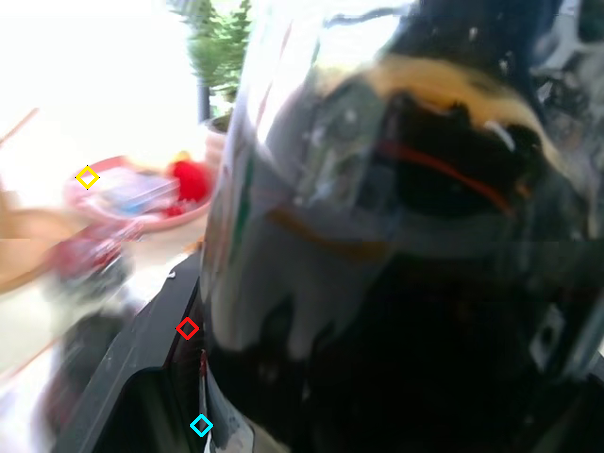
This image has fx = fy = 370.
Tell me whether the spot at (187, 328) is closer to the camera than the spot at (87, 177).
yes
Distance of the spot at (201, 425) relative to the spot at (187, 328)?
~1.8 cm
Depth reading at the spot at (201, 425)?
~6.7 cm
